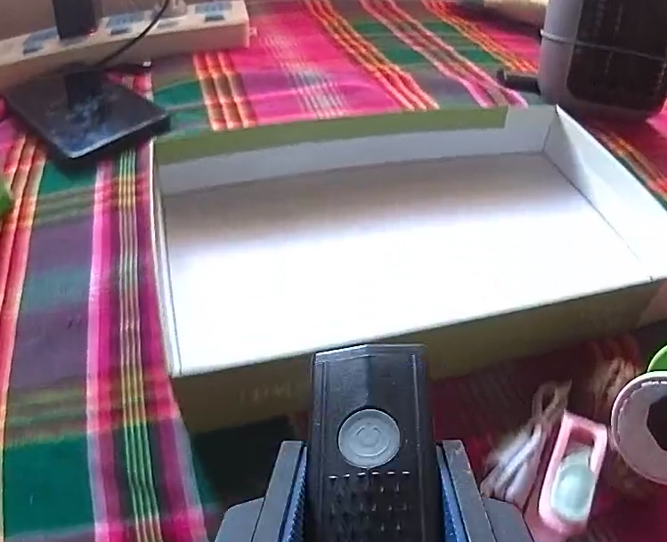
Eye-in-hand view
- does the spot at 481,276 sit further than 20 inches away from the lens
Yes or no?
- no
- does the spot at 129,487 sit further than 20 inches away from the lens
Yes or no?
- no
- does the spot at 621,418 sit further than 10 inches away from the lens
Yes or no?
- no
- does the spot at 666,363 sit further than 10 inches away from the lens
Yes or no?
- no
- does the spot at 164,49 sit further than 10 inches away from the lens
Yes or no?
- yes
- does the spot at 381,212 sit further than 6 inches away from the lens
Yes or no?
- yes
